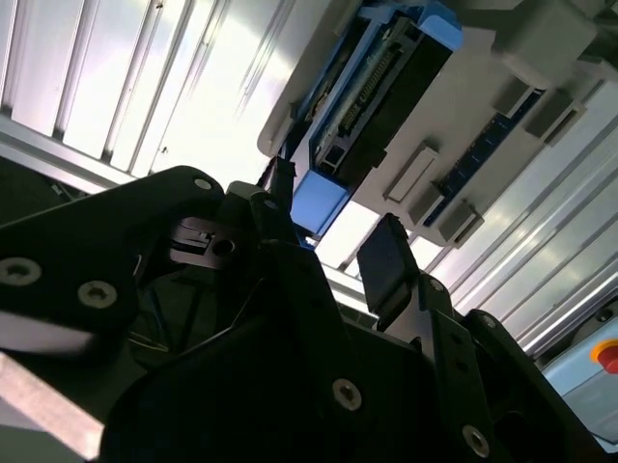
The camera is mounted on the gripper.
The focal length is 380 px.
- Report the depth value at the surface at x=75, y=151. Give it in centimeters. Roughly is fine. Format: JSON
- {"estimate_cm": 32}
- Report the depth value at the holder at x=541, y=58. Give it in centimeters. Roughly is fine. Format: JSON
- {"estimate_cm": 15}
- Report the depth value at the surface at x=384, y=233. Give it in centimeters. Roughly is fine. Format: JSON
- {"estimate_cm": 15}
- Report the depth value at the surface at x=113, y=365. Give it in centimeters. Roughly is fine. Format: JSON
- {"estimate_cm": 7}
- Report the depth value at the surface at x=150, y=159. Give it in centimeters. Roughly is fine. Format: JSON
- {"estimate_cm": 33}
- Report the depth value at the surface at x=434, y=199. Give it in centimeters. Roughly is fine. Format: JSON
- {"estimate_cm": 32}
